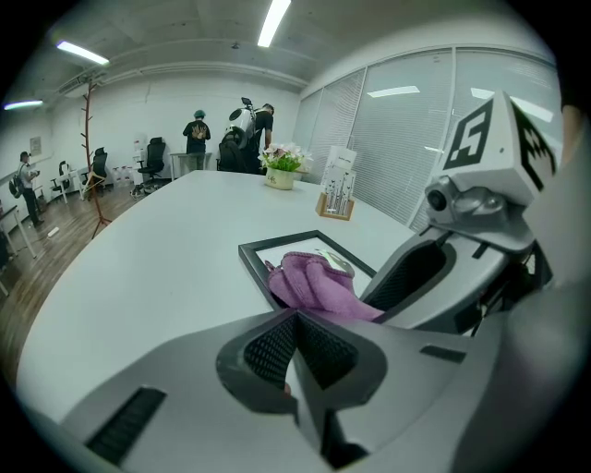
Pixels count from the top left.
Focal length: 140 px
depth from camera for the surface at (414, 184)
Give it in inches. Roughly 34.9 in.
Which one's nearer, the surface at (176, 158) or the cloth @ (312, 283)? The cloth @ (312, 283) is nearer the lens.
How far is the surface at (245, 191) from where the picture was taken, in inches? Somewhere near 17.6 in.
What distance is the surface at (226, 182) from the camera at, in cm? 51.6 cm or so.
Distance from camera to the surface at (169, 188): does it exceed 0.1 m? yes
